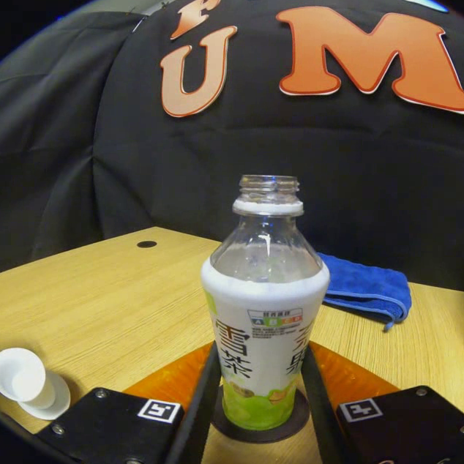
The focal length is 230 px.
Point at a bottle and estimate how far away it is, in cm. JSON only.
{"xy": [265, 271], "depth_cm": 8.7}
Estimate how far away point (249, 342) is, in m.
0.092
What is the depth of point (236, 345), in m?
0.096
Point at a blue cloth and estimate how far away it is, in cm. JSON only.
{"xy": [369, 289], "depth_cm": 32.3}
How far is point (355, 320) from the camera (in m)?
0.298
